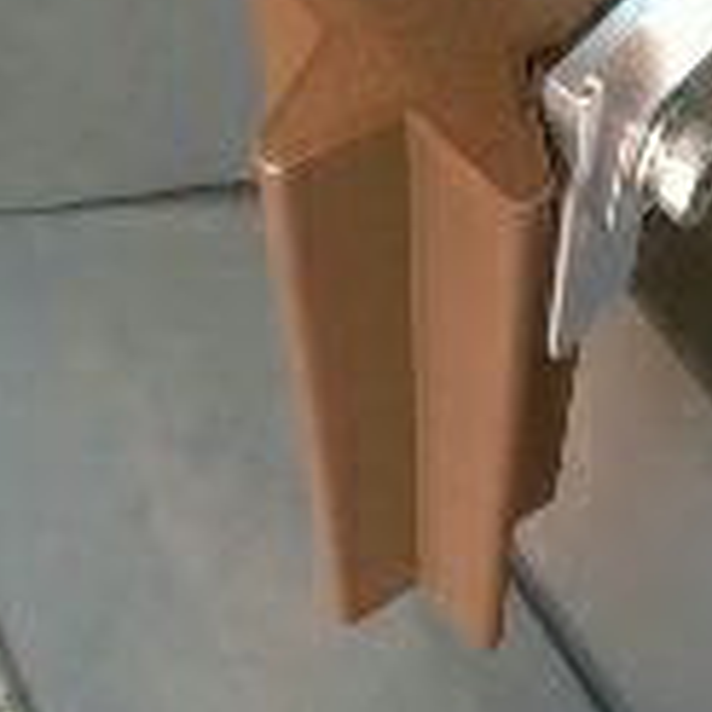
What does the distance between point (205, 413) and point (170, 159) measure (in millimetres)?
113

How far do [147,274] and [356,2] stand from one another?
15.38 inches

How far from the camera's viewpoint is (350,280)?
4.83 inches

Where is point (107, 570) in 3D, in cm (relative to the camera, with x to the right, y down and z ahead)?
(-11.6, 7.6, 43.5)

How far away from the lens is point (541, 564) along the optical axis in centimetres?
41.7

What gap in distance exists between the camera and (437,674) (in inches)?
15.86

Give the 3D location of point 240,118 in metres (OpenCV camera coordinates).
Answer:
(-0.061, -0.095, 0.490)

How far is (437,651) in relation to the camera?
40.7 centimetres

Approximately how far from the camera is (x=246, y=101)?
48.6cm

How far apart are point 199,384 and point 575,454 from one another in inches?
7.53

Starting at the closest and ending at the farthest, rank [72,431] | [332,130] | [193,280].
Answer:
[332,130]
[72,431]
[193,280]

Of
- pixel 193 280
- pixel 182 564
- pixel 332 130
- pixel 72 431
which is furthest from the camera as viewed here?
pixel 193 280

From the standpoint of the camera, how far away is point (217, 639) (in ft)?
1.371

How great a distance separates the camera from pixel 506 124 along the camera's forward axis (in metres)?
0.110

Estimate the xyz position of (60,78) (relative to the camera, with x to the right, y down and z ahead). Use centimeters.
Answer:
(-15.3, -10.9, 48.8)

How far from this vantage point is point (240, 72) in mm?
480

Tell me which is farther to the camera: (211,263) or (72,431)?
(211,263)

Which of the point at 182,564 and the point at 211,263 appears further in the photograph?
the point at 211,263

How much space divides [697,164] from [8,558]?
1.328ft

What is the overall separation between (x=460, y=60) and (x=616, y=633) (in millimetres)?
322

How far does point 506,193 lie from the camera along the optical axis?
0.339ft

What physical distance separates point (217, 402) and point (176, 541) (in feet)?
0.189
